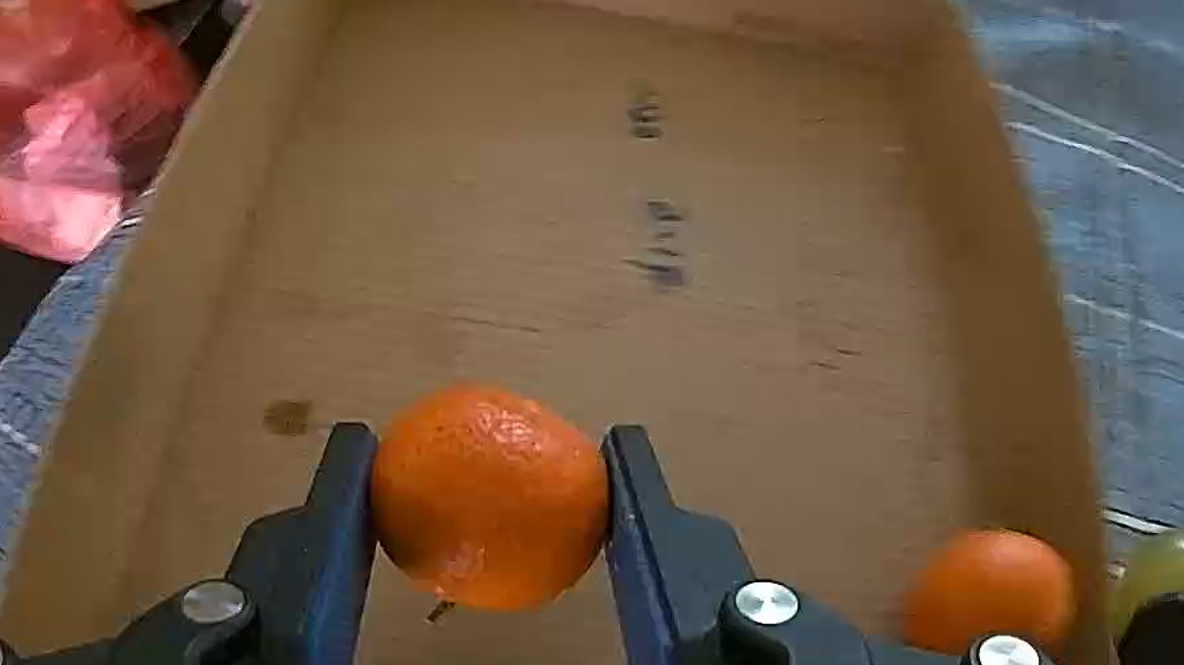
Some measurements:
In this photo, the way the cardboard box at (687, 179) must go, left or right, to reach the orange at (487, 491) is left.
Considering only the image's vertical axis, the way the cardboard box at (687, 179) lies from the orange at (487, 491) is up.
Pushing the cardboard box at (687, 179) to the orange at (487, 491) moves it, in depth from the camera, closer
